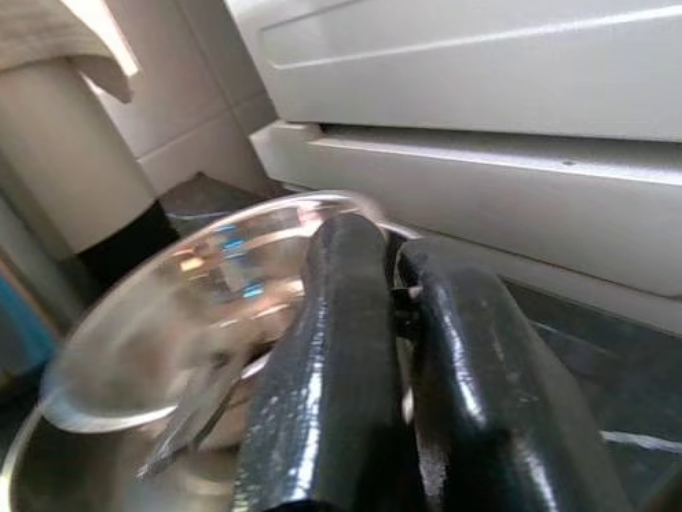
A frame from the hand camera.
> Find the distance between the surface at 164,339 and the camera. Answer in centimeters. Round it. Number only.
25
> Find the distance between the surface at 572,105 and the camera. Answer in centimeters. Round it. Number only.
24
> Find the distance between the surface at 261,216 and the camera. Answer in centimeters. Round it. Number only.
27
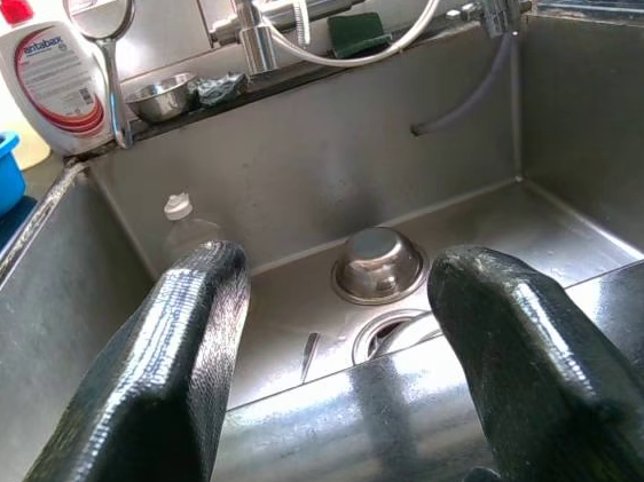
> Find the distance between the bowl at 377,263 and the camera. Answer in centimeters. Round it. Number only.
54
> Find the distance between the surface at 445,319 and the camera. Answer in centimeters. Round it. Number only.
10
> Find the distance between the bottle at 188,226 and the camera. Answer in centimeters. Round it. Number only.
50
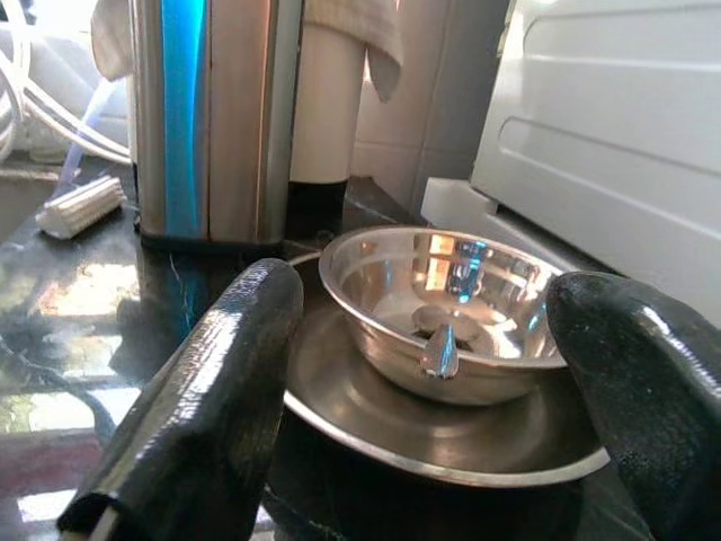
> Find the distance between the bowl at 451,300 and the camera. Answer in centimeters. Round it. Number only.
27
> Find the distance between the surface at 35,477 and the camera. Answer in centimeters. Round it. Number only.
16
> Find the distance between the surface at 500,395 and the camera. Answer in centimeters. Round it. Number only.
20
